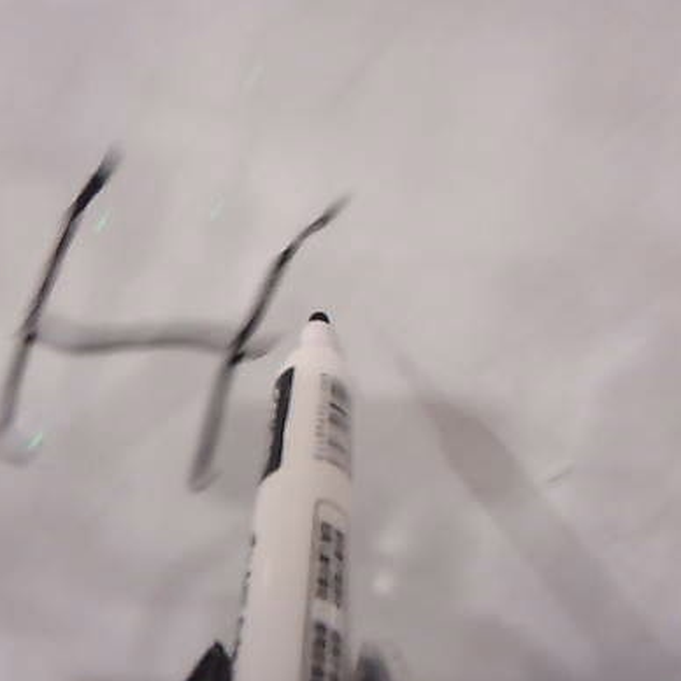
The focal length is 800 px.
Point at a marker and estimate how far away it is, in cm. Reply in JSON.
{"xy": [290, 650], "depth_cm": 9.3}
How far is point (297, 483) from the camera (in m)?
0.118
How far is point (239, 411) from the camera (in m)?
0.210
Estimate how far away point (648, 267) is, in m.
0.177
